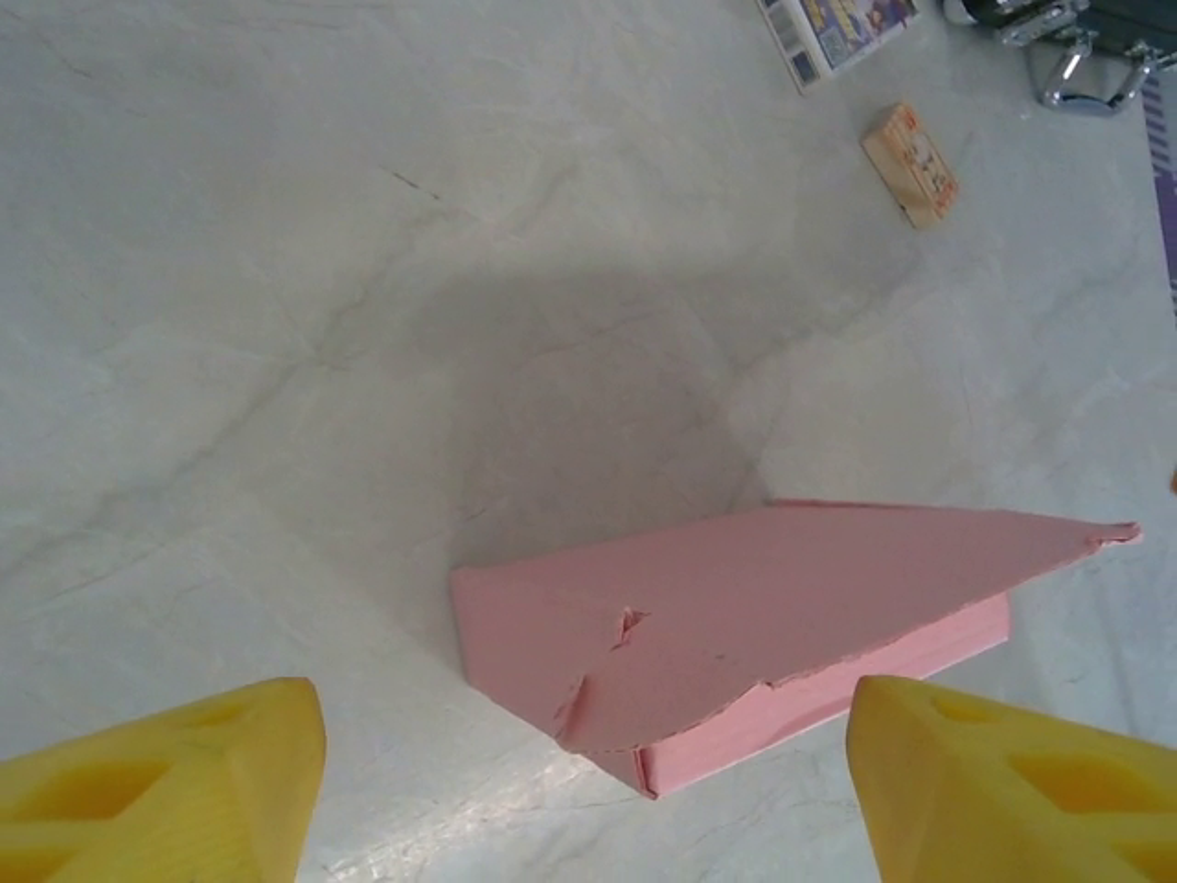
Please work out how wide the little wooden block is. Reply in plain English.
Just about 3.3 cm.
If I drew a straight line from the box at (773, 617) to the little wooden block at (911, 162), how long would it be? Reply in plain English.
Just about 30.2 cm.
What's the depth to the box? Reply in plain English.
It's 15.5 cm away.
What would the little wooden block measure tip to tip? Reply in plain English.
I'd guess 6.2 cm.
